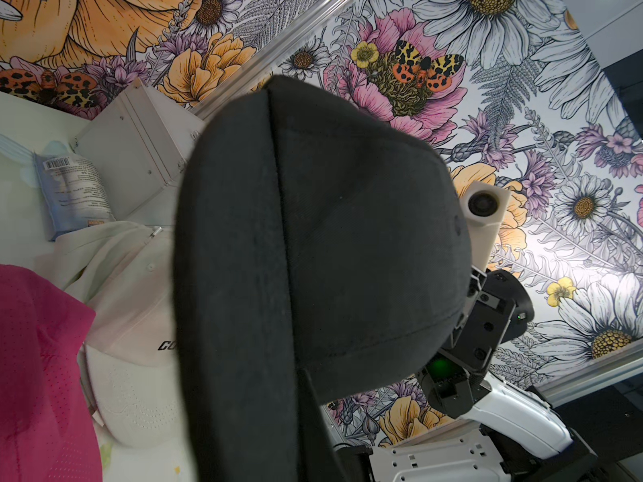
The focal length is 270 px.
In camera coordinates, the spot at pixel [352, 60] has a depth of 0.677 m.
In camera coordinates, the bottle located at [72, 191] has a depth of 0.334 m.
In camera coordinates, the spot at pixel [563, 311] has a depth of 0.727 m.
